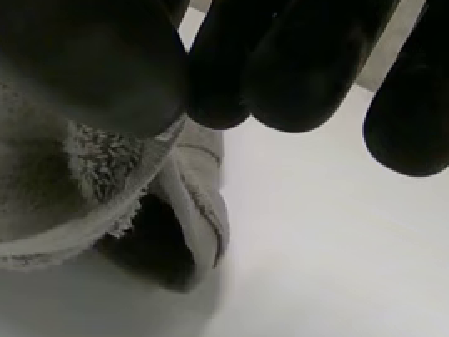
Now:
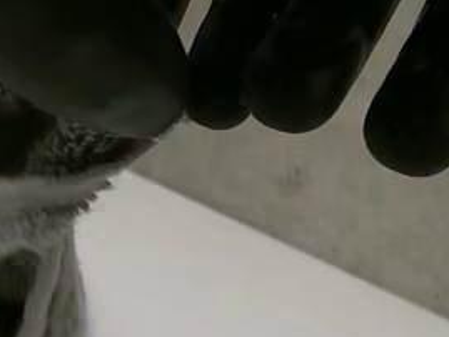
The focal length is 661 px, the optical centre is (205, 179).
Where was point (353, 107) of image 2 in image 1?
out of view
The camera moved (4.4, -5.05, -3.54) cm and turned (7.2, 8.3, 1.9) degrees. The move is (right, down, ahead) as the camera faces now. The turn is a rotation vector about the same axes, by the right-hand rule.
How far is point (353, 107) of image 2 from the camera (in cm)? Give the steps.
Same point in image 1: out of view, so can't triangulate
Depth ≈ 69.0 cm
